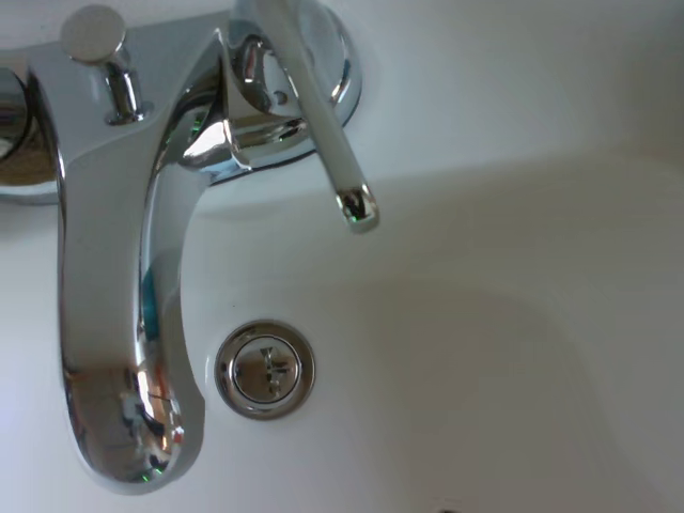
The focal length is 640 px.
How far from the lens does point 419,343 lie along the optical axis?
32.9 centimetres

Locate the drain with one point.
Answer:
(266, 367)

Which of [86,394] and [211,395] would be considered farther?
[211,395]

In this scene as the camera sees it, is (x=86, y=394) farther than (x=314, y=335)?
No

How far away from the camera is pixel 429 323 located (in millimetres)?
330

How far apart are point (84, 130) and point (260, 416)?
0.192 metres

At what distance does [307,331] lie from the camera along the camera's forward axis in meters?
0.334

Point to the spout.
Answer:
[118,321]

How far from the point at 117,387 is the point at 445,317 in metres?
0.207

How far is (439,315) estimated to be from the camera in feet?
1.081

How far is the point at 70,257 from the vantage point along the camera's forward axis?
159mm

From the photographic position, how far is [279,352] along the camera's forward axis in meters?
0.333

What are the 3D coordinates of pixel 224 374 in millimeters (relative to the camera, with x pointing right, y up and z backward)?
(-65, -59, -332)

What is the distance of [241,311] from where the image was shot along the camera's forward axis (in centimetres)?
33.4

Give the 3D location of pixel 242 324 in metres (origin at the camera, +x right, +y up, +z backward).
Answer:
(-0.057, -0.033, -0.334)

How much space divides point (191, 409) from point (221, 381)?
177 mm

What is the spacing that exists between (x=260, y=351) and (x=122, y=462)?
0.183 m

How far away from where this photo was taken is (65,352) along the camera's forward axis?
0.151 m
